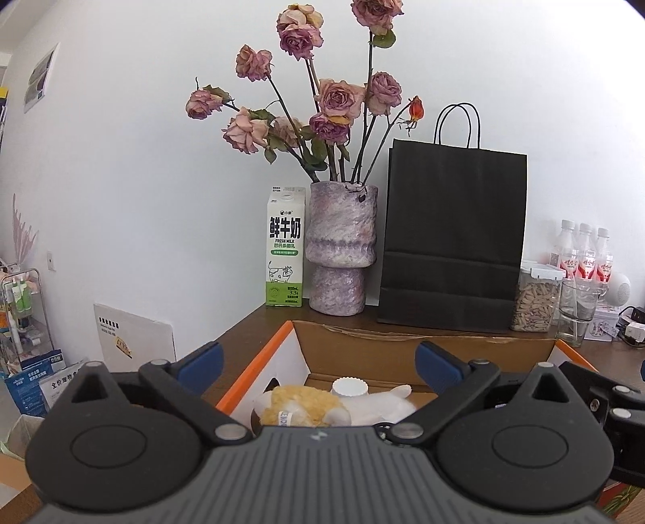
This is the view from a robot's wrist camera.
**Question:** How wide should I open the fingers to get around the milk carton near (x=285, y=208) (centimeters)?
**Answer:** 7.0 centimeters.

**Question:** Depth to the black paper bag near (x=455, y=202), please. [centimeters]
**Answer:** 47.8 centimeters.

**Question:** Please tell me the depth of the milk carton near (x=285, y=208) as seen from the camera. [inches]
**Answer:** 22.1 inches.

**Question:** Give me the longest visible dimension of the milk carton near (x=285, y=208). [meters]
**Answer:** 0.234 meters.

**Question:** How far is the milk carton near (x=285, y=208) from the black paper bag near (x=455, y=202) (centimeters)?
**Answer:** 31.2 centimeters.

